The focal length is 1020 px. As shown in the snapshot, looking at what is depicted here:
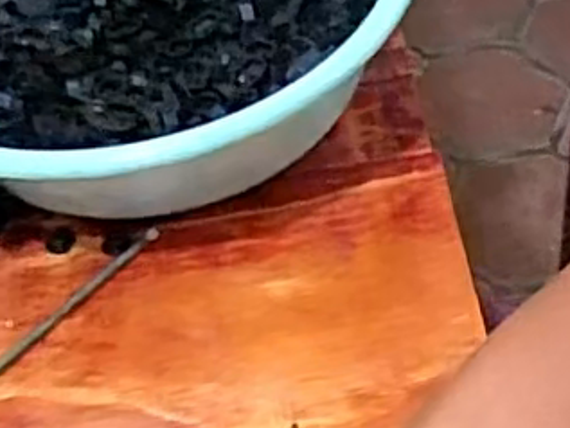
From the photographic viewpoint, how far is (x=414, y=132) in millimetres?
566

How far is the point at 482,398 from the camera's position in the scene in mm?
372

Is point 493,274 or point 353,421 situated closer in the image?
point 353,421

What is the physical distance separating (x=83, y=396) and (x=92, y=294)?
57mm

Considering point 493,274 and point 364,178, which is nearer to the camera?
point 364,178

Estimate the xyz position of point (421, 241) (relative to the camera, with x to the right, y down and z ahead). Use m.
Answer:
(0.070, 0.014, 0.512)

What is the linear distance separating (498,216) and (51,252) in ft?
2.862

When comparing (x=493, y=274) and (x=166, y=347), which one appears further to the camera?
(x=493, y=274)

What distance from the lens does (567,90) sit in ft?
4.776

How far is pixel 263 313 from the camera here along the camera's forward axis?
0.498 m

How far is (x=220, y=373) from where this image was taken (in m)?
0.480

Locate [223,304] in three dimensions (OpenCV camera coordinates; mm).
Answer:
(-29, 45, 504)

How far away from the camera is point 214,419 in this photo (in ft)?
1.527

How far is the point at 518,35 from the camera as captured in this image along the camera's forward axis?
1511mm

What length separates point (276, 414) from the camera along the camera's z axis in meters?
0.463

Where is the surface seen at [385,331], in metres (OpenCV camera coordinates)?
(0.048, 0.056, 0.480)

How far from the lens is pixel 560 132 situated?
140.2 cm

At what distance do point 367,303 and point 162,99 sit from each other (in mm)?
165

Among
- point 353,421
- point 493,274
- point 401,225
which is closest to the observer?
point 353,421

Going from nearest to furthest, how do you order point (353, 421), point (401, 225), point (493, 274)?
1. point (353, 421)
2. point (401, 225)
3. point (493, 274)

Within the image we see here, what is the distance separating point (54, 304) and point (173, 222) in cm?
7.1

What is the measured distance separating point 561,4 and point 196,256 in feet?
3.853

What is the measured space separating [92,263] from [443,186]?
185 millimetres
